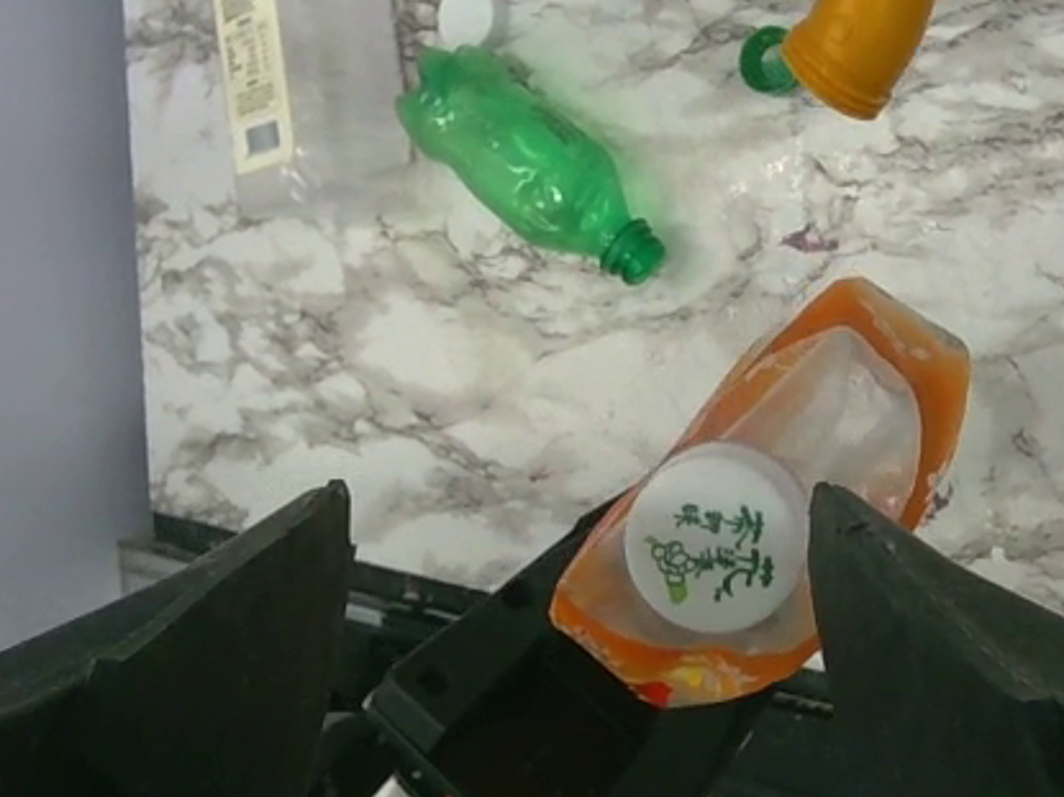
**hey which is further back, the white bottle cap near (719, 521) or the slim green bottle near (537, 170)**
The slim green bottle

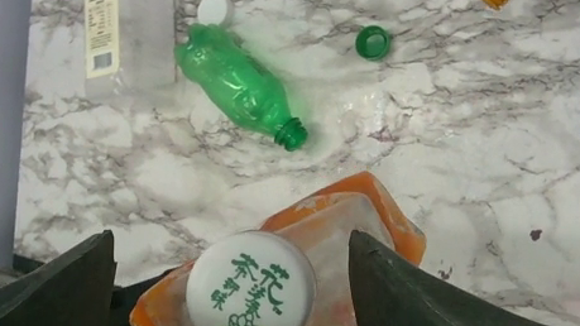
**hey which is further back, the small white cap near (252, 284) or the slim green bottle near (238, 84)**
The slim green bottle

